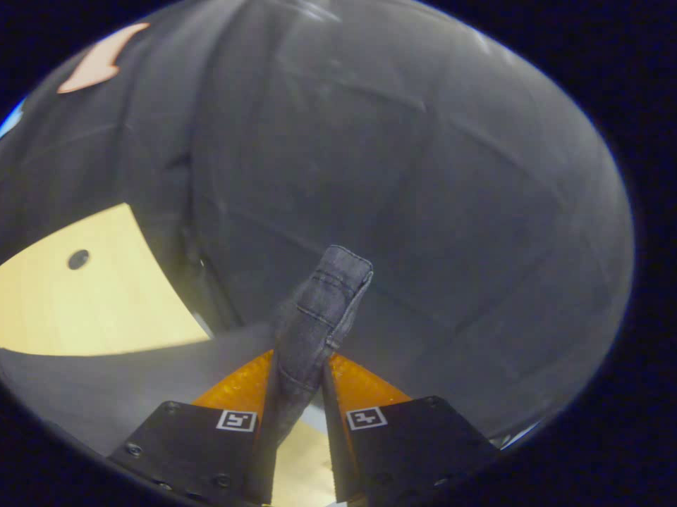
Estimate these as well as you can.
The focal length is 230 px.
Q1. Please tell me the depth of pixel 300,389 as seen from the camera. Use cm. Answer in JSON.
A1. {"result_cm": 9.6}

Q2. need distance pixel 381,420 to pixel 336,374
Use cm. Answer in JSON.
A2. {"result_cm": 4.3}

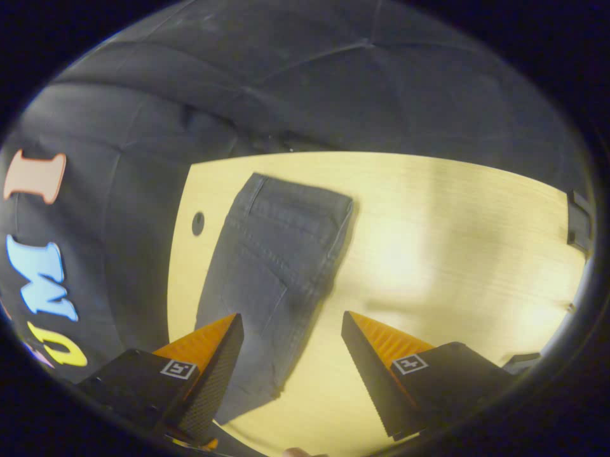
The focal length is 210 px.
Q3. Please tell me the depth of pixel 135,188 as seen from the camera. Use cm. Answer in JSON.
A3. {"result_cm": 40.7}

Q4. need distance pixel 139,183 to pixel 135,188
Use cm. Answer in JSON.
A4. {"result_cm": 1.8}

